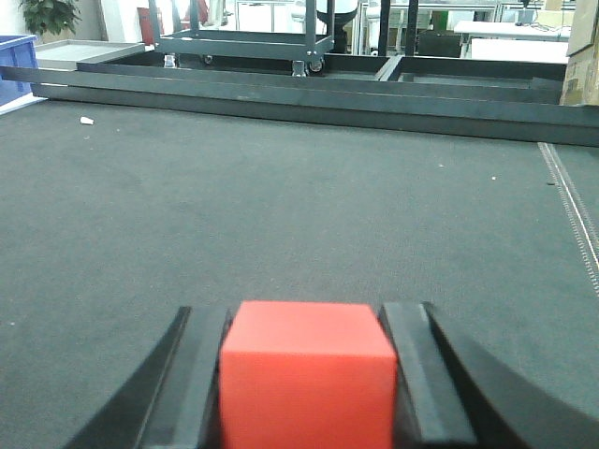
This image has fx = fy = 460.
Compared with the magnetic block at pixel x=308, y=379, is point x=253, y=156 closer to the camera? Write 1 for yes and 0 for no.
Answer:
0
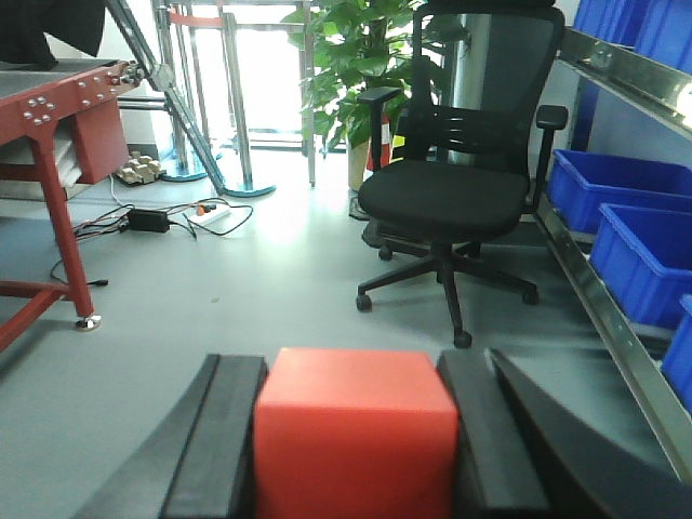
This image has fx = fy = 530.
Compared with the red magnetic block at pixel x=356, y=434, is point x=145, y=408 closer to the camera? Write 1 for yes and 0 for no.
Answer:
0
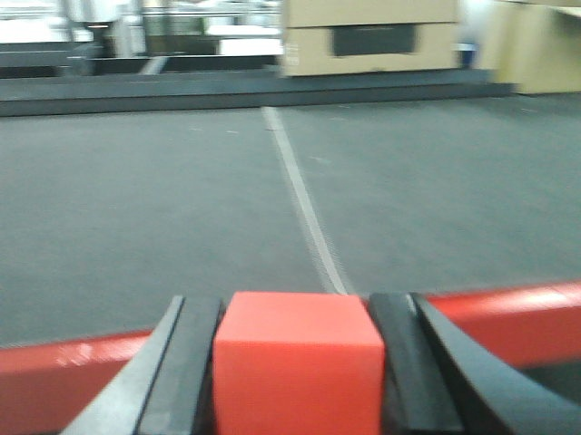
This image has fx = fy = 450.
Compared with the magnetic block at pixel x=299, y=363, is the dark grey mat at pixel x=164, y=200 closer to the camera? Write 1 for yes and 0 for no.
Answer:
0
